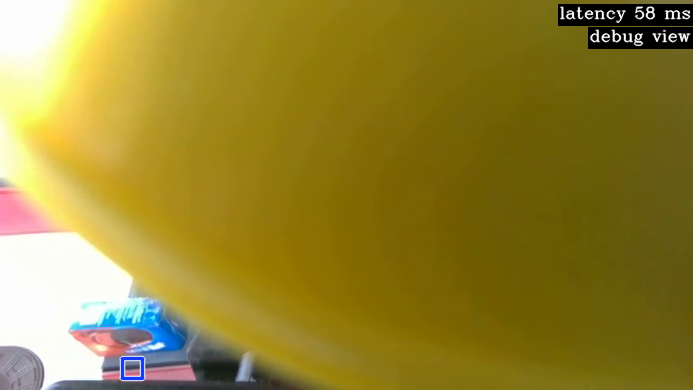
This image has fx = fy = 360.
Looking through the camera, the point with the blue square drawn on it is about 515 mm away.
